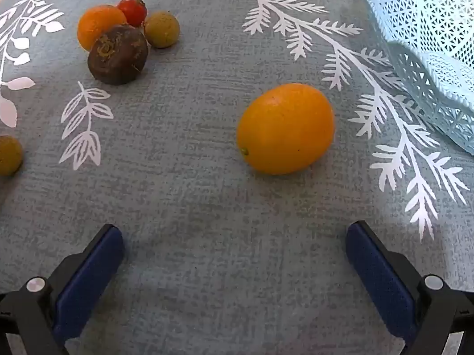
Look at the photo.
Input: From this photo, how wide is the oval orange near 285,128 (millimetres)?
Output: 44
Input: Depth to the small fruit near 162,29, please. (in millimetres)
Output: 174
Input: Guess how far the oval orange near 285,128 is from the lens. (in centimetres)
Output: 10.7
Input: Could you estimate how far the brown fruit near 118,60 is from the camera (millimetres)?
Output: 151
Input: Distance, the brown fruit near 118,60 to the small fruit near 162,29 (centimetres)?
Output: 4.2
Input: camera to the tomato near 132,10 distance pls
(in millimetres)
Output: 191
